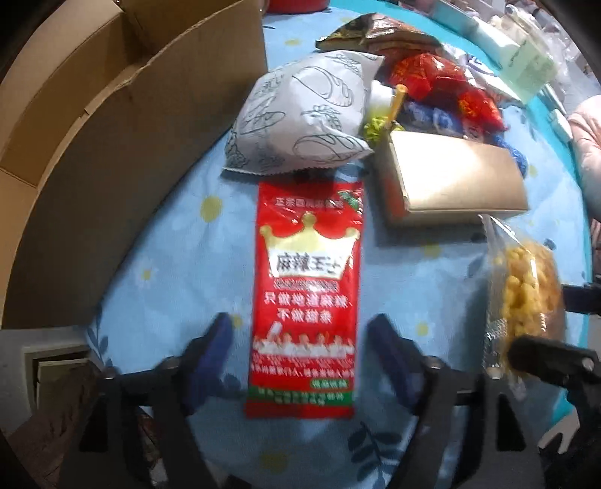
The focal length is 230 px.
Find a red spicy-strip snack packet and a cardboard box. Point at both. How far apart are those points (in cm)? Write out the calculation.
Red spicy-strip snack packet: pixel (310, 226), depth ≈ 11.9 cm
Cardboard box: pixel (145, 117), depth ≈ 7.1 cm
Offset in the image plane ≈ 8.6 cm
Depth offset = 11.9 - 7.1 = 4.8 cm
Total distance = √(offset in the image plane² + depth offset²) = √(8.6² + 4.8²) = 9.8 cm
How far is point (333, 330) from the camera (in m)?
0.107
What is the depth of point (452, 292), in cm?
11.2
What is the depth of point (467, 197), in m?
0.090
